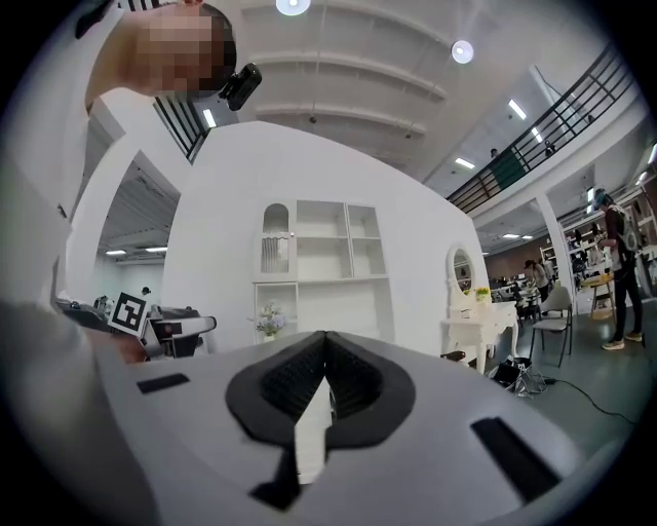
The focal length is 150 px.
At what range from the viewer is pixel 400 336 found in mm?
1259

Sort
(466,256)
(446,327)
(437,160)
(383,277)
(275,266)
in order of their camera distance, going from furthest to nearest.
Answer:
(437,160) → (466,256) → (446,327) → (383,277) → (275,266)

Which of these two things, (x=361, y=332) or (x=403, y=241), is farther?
(x=403, y=241)

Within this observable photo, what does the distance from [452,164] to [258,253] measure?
6.888 meters

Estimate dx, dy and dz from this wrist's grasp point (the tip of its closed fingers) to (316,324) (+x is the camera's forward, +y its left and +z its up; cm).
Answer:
(110.3, 9.3, -48.3)

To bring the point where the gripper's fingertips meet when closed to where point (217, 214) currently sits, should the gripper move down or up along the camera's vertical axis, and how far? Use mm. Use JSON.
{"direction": "up", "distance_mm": 468}

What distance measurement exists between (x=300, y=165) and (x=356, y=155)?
0.764m

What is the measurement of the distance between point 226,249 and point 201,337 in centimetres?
74.4

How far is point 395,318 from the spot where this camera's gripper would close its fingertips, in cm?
117.8

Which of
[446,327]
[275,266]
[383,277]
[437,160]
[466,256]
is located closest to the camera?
[275,266]

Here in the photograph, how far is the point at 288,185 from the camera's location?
1.442 meters

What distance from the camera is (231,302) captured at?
1.085 m

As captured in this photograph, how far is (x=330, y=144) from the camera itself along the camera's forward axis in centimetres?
173.9

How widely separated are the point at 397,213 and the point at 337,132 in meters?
4.210

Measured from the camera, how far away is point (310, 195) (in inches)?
57.10

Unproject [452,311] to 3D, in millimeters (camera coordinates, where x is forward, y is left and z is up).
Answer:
(1343, -1307, -564)

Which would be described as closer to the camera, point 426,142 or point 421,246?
point 421,246

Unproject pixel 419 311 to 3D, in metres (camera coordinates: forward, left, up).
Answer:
(1.355, -0.888, -0.522)

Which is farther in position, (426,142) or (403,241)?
(426,142)

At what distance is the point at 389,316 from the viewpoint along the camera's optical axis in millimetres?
1122

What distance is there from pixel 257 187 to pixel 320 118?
3964mm

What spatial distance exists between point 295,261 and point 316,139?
1.735 metres

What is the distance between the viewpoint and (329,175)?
1.569 meters

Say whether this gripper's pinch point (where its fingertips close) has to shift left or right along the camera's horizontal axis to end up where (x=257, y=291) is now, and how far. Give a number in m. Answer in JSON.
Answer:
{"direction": "left", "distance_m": 0.453}

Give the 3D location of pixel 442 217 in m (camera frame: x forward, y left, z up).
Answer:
(1.739, -1.502, 0.545)

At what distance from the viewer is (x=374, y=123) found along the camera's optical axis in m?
3.722

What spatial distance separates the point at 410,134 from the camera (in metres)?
3.878
